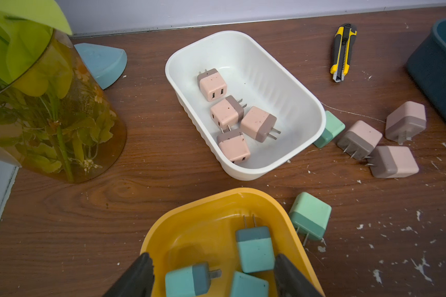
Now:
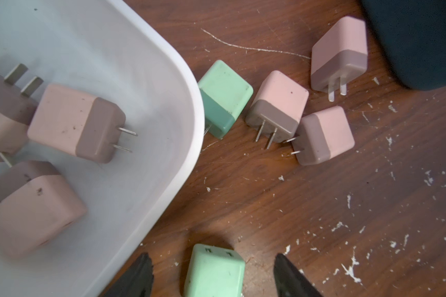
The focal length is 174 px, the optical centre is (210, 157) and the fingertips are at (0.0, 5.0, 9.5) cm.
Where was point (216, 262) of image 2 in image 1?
[315, 199]
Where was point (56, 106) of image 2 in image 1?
[254, 113]
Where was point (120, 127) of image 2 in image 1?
[273, 128]
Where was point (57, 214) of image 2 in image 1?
[246, 150]
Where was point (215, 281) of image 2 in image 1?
[313, 207]
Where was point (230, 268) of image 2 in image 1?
[323, 205]
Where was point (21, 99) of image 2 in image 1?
[242, 109]
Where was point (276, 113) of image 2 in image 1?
[359, 139]
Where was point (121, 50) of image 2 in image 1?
[284, 98]
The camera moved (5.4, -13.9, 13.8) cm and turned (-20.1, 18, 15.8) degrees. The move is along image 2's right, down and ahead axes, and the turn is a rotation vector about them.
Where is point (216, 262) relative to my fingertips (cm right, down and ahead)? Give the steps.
Same point in image 1: (315, 199)
Lens distortion: small
Corrected for the turn = (315, 199) rotated by (20.1, -18, -15.8) degrees = (249, 116)
Parallax in y = 116 − 262 = -146 px
Pixels from centre = 116 − 157 = -41 px
Depth = (focal length × move down − pixels from centre × move ahead) / parallax = (174 × (-13.9) − (-41) × 13.8) / (-146) = (-2418.6 − (-565.8)) / (-146) = -1852.8 / (-146) = 12.7 cm
Right of the camera ≈ 0.5 cm
Down from the camera ≈ 7.1 cm
From the fingertips = (right, down, depth) − fingertips = (0.5, 7.1, 12.7) − (0.0, 5.0, 9.5) = (0.5, 2.1, 3.2) cm
Would the fingertips close on that exact spot? no
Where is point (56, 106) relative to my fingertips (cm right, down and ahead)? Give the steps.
Same point in image 1: (254, 113)
Lens distortion: small
Corrected for the turn = (254, 113) rotated by (20.1, -18, -15.8) degrees = (176, 36)
Parallax in x = 176 − 56 = 120 px
Pixels from centre = 176 − 210 = -34 px
Depth = (focal length × move right − pixels from centre × move ahead) / parallax = (174 × 5.4 − (-34) × 13.8) / 120 = (939.6 − (-469.2)) / 120 = 1408.8 / 120 = 11.7 cm
Right of the camera ≈ -10.4 cm
Down from the camera ≈ -3.3 cm
From the fingertips = (right, down, depth) − fingertips = (-10.4, -3.3, 11.7) − (0.0, 5.0, 9.5) = (-10.4, -8.3, 2.2) cm
Would the fingertips close on that exact spot? no
